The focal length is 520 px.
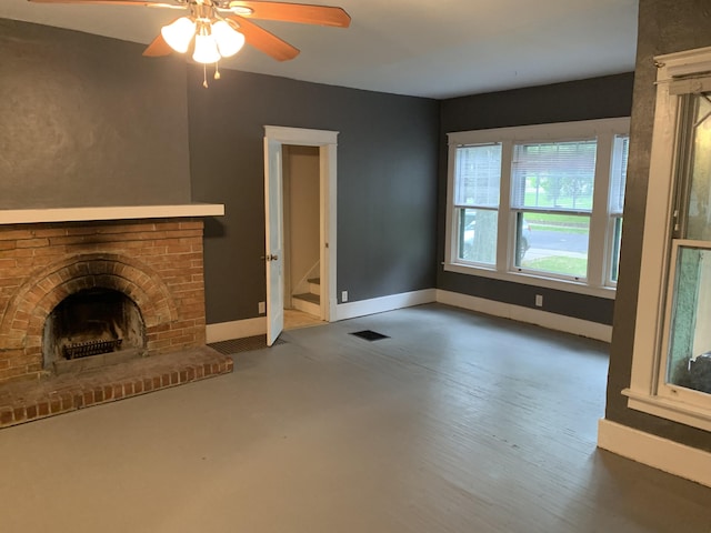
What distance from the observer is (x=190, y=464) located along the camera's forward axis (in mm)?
2859

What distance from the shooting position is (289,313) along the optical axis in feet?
20.7

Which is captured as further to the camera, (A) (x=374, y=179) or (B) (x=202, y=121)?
(A) (x=374, y=179)

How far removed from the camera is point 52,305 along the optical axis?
379 cm

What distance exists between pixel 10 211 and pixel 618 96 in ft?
16.8

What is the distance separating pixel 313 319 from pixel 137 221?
246 cm

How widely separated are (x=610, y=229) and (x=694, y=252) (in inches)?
98.3

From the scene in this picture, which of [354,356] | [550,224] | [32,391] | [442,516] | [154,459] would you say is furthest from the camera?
[550,224]

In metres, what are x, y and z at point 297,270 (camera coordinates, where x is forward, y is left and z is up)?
(6.65, 0.75, -0.05)

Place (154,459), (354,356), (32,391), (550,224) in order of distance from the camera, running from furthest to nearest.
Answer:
(550,224) → (354,356) → (32,391) → (154,459)

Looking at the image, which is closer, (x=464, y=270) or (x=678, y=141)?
(x=678, y=141)

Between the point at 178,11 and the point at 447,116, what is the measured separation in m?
4.02

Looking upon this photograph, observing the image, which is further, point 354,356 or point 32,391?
point 354,356

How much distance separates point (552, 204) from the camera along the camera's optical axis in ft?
18.2

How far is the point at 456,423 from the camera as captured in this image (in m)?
3.37

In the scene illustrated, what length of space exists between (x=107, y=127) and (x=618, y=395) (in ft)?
13.2

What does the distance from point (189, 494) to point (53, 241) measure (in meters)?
2.22

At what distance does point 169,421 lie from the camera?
3375mm

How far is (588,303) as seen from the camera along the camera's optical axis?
532 centimetres

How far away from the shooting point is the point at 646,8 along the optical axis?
2711mm

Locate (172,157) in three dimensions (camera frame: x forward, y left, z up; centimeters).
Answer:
(436, 154, 92)

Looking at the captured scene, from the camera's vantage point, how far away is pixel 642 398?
9.32 ft

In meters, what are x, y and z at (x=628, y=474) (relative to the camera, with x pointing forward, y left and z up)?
(2.79, -1.47, -1.12)
